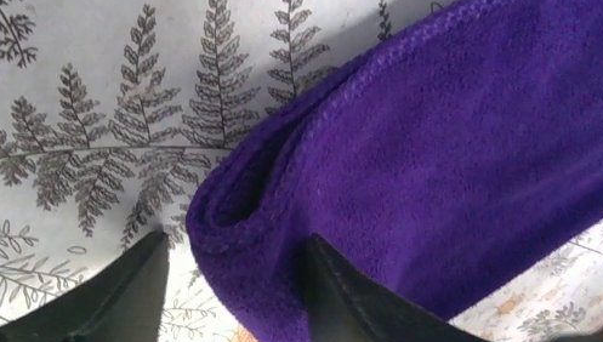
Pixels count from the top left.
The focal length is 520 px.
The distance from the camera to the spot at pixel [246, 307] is fourteen centimetres.
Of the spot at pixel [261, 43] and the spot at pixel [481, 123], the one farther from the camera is the spot at pixel [481, 123].
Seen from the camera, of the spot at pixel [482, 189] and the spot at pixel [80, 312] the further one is the spot at pixel [482, 189].
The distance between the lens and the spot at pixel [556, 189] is twenty-two centimetres.
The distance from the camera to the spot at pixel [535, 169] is twenty centimetres.
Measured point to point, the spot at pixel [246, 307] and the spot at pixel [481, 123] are ten centimetres apart.
